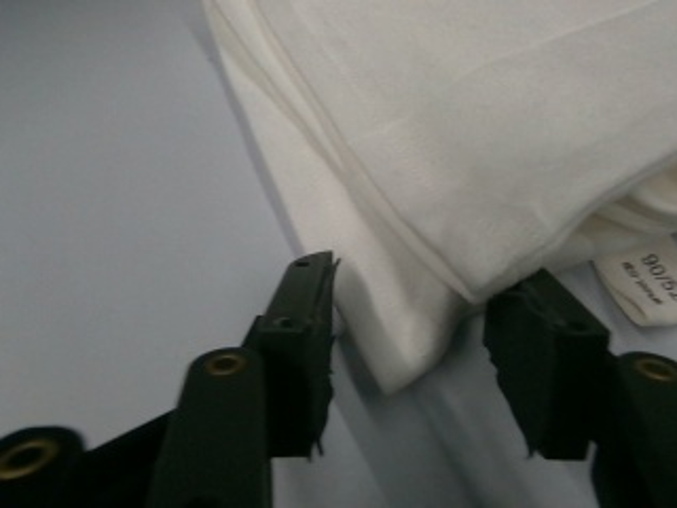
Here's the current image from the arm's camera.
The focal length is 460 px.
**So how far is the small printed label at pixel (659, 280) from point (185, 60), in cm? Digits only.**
15.4

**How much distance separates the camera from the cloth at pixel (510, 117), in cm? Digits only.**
10.1

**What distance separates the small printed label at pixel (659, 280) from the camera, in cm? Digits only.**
10.4

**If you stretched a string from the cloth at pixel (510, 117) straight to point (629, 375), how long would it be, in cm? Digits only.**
6.3

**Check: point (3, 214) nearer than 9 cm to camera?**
No.

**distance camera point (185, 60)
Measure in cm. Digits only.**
15.6

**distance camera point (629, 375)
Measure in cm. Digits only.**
5.8

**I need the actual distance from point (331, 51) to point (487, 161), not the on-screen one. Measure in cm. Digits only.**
5.7

